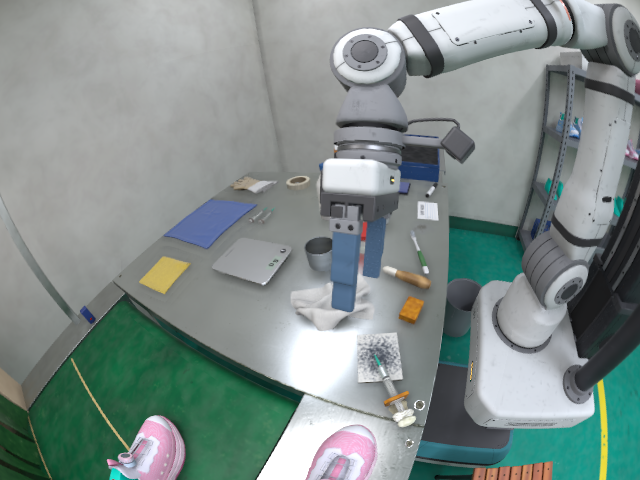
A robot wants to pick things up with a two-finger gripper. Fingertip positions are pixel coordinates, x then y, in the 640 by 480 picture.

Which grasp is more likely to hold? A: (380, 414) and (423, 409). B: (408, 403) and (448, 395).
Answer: A

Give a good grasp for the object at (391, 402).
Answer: [[389, 431], [411, 390]]

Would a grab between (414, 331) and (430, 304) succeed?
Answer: No

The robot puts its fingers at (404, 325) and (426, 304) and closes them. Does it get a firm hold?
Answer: Yes

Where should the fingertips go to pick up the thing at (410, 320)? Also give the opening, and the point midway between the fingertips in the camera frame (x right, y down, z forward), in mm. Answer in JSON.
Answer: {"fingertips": [[399, 307], [423, 316]], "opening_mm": 60, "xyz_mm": [206, 163, 534]}

